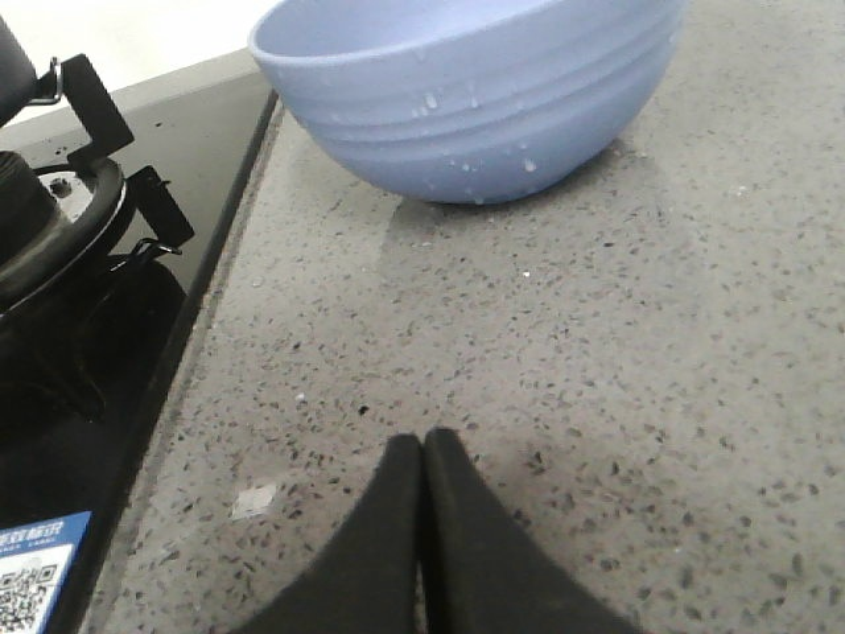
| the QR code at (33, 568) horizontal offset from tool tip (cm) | 9 left |
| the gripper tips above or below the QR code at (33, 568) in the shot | above |
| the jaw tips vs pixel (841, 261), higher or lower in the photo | lower |
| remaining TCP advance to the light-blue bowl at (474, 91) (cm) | 7 |
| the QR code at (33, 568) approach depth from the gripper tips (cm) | 3 |
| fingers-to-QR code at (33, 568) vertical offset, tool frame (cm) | 4 down |
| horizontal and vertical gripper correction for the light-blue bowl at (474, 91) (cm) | 1 right, 6 up |
